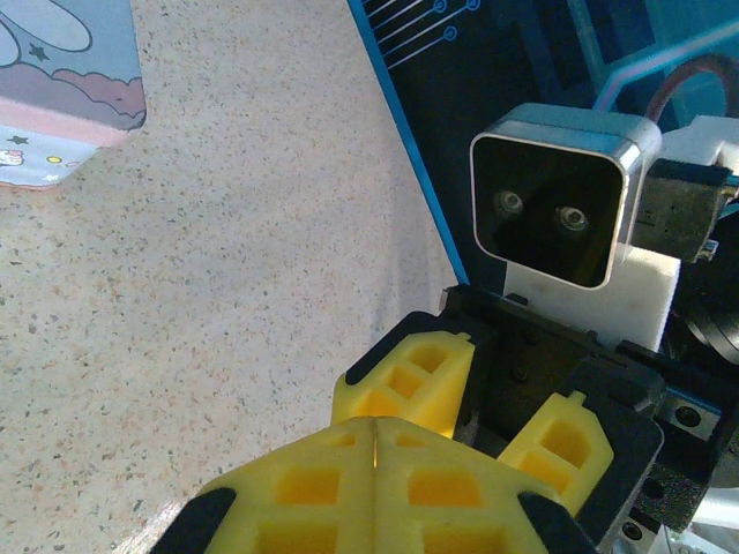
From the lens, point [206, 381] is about 26.3 cm away.
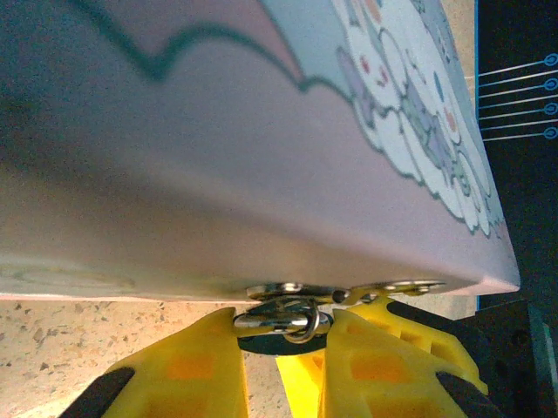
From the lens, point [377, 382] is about 6.0 cm away.
